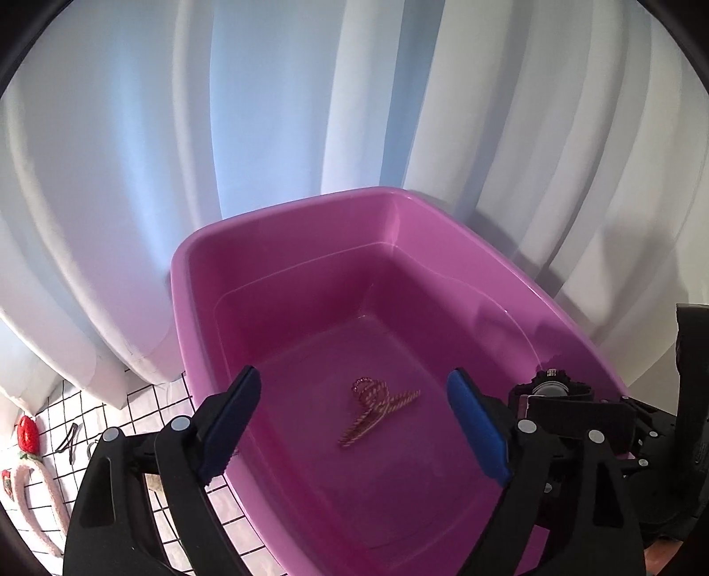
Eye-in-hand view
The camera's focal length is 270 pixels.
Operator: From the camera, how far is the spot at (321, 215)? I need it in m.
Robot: 0.244m
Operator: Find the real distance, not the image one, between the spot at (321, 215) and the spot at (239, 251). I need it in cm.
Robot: 8.3cm
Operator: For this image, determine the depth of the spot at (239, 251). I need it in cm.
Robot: 21.1cm
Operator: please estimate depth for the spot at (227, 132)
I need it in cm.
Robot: 19.9cm
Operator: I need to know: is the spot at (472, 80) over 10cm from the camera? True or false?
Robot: true
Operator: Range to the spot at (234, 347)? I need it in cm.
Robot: 23.8cm
